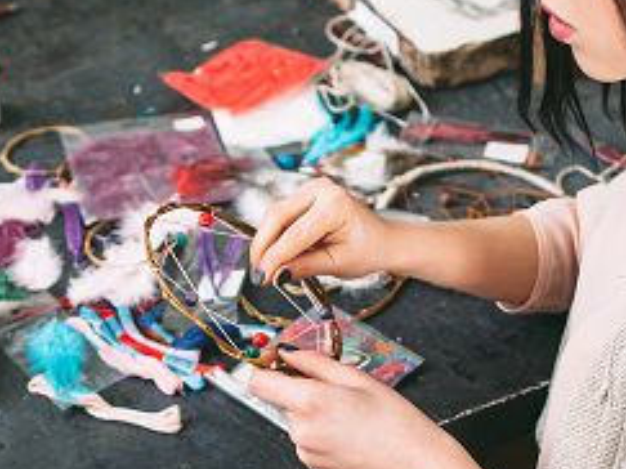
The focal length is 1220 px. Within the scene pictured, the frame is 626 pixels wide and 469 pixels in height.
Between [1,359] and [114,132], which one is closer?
[1,359]

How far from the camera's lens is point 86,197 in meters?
1.62

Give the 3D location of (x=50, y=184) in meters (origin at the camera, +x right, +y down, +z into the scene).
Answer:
(-0.36, -0.07, 1.66)

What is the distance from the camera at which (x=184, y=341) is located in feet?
4.53

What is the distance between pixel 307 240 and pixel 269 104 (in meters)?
0.47

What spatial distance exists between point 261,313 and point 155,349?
139 mm

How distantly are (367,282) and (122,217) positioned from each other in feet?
1.11

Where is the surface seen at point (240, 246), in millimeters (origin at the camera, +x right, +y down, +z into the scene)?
(-90, 15, 1509)

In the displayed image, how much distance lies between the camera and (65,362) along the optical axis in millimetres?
1363

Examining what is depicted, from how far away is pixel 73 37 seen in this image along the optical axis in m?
1.99

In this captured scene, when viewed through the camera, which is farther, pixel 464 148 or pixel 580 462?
pixel 464 148

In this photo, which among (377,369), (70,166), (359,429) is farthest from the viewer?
(70,166)

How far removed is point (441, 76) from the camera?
5.88ft

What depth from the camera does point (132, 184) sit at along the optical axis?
164cm

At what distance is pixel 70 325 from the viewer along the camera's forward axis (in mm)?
1418

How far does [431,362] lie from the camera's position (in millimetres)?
1375

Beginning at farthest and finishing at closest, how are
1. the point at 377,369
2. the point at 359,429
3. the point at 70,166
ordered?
the point at 70,166, the point at 377,369, the point at 359,429

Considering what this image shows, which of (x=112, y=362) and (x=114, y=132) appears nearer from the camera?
(x=112, y=362)

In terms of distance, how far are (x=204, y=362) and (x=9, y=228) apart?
378 millimetres

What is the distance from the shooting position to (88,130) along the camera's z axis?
1.75 metres

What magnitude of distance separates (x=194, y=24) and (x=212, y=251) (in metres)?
0.62

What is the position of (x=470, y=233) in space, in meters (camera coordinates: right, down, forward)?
(0.18, 0.00, 1.40)

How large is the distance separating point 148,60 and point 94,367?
2.30ft
